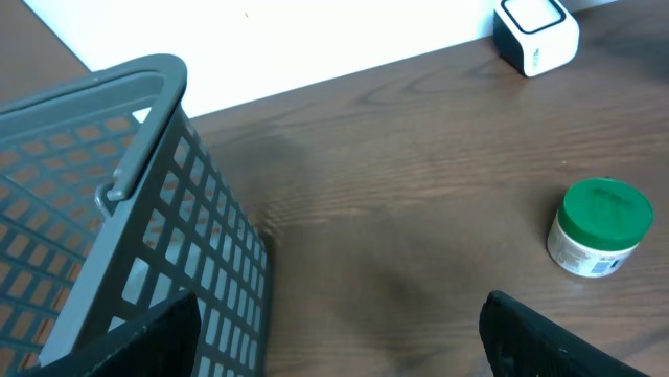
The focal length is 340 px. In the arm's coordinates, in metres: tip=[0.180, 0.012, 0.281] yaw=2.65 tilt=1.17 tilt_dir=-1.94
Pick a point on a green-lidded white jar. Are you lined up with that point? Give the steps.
Green-lidded white jar: pixel (602, 221)
Going straight down, the gripper lands: below the picture
Gap right in the picture ≈ 0.185 m
Gap up in the picture ≈ 0.134 m
Picture right, in the arm's axes = (cos(yaw), sin(yaw)) = (cos(2.65), sin(2.65)) = (-0.882, 0.472)
Picture up, in the arm's axes = (-sin(yaw), cos(yaw)) = (-0.472, -0.882)
Move = gap right × picture right + gap up × picture up = 0.185 × (-0.882, 0.472) + 0.134 × (-0.472, -0.882) = (-0.226, -0.031) m
Target = tip + move = (0.180, 0.012) + (-0.226, -0.031) = (-0.046, -0.019) m
Distance to move = √((-0.226)² + (-0.031)²) = 0.228 m
Lined up (within 0.02 m)? 0.228 ≥ 0.02, so no
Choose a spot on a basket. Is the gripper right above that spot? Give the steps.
Basket: pixel (147, 220)
Going straight down, the gripper lands: below the picture
Gap right in the picture ≈ -0.131 m
Gap up in the picture ≈ 0.081 m
Picture right, in the arm's axes = (cos(yaw), sin(yaw)) = (cos(2.65), sin(2.65)) = (-0.882, 0.472)
Picture up, in the arm's axes = (-sin(yaw), cos(yaw)) = (-0.472, -0.882)
Move = gap right × picture right + gap up × picture up = -0.131 × (-0.882, 0.472) + 0.081 × (-0.472, -0.882) = (0.077, -0.133) m
Target = tip + move = (0.180, 0.012) + (0.077, -0.133) = (0.257, -0.121) m
Distance to move = √(0.077² + (-0.133)²) = 0.154 m
Lined up (within 0.02 m)? 0.154 ≥ 0.02, so no
